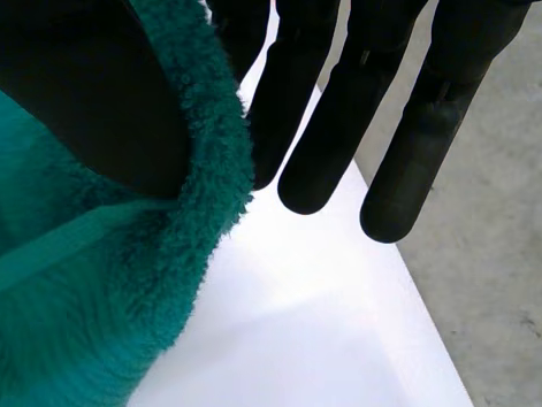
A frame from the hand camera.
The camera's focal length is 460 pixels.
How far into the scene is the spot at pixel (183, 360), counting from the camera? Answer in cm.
27.1 cm.
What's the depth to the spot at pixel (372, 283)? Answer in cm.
52.9 cm.
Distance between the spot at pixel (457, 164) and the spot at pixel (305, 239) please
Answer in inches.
10.6 in.
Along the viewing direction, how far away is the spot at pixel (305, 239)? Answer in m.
0.454 m.
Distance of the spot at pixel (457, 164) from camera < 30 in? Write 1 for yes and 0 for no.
1
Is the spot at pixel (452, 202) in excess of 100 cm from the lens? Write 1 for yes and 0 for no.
0
